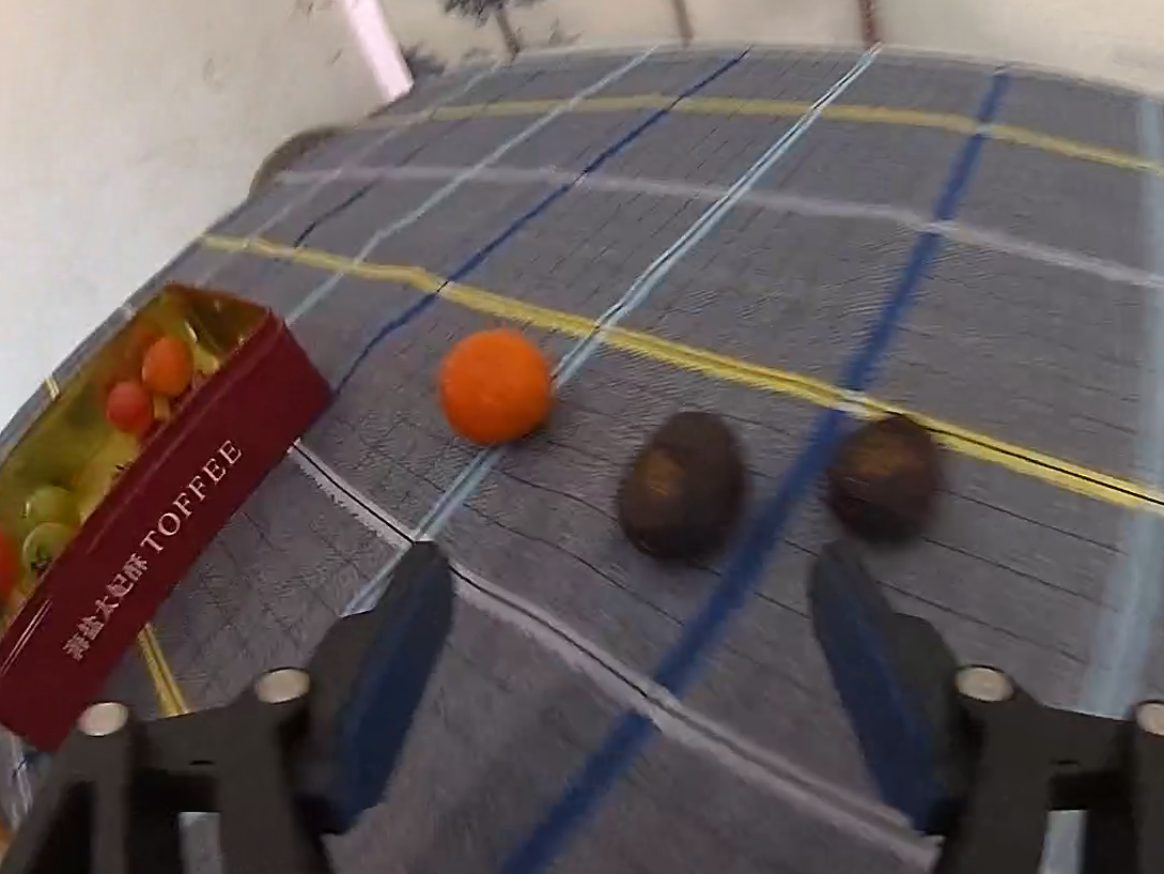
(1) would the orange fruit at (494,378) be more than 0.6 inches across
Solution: Yep
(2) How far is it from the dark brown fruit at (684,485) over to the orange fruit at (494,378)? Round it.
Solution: About 3 inches.
